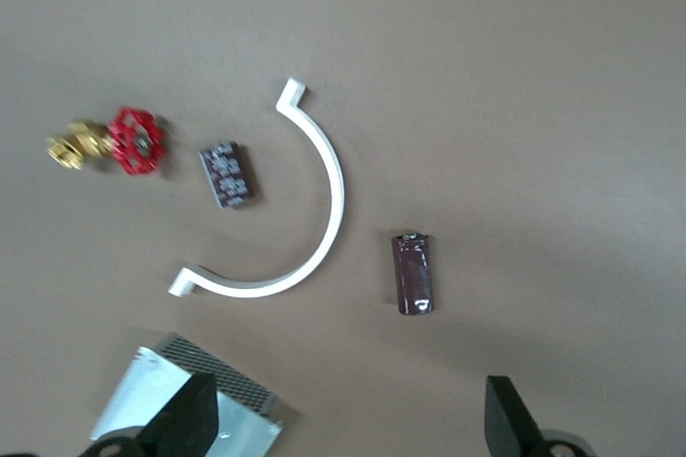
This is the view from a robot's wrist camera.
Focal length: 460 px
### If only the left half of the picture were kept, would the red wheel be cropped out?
no

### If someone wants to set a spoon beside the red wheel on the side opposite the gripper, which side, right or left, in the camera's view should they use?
left

